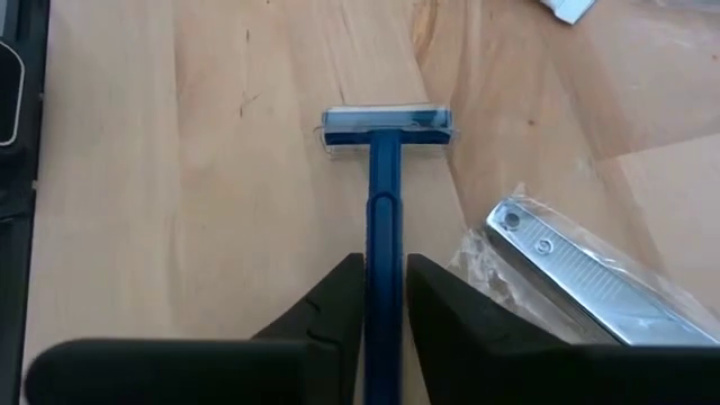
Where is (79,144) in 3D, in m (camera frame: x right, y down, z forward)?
(-0.108, -0.023, 0.140)

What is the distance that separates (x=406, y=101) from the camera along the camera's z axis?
12.8 cm

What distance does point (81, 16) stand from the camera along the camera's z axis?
15.9cm

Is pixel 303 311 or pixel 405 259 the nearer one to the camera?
pixel 303 311

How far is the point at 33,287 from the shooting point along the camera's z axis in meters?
0.125

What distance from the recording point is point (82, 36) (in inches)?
6.14

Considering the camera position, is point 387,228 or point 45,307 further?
point 45,307

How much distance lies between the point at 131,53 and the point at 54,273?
0.298 ft

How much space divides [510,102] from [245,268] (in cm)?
10.4

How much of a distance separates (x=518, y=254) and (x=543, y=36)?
0.082m

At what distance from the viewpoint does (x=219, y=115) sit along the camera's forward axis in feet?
0.446

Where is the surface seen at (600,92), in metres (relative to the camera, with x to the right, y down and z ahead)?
(0.081, -0.038, 0.121)

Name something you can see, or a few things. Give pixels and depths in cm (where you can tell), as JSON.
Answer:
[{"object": "dark blue razor", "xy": [384, 169], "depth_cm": 10.4}, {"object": "clear wrapper", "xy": [574, 276]}]

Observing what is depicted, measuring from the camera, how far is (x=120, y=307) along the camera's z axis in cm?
11.9

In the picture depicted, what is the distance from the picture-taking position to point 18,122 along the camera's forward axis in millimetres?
131

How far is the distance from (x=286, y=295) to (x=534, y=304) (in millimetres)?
72

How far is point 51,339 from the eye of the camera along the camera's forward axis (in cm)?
11.9

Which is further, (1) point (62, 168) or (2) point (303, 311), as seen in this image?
(1) point (62, 168)
